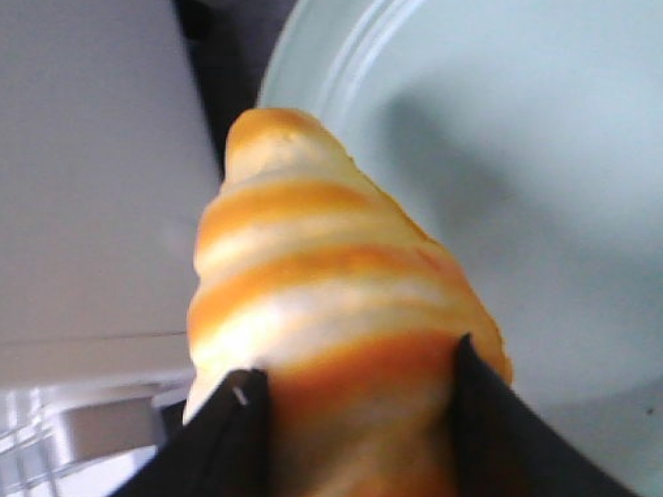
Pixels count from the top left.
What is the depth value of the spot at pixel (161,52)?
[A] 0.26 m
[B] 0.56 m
A

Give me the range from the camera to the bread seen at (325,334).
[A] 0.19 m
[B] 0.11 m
B

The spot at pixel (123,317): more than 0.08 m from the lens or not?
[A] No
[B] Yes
B

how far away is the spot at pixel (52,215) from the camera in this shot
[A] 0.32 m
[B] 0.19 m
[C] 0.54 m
B

